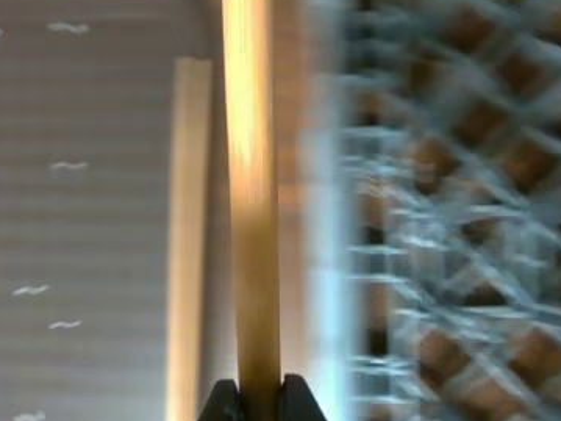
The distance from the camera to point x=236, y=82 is 84 millimetres.
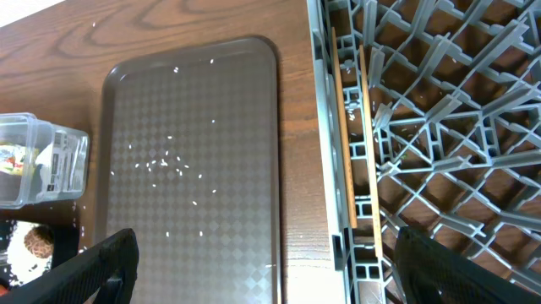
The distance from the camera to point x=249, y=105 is 378 millimetres.
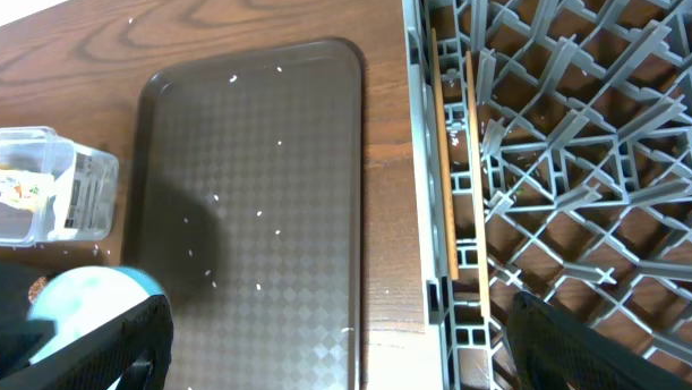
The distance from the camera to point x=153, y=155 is 466 millimetres.
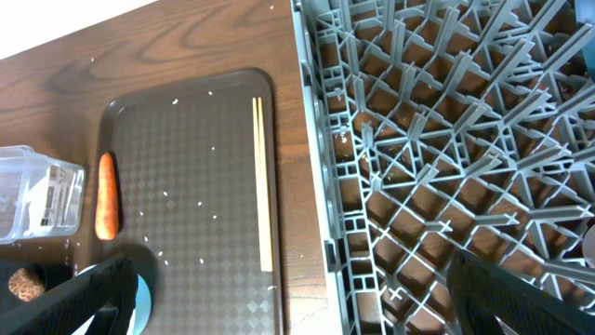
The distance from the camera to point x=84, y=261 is 465 millimetres.
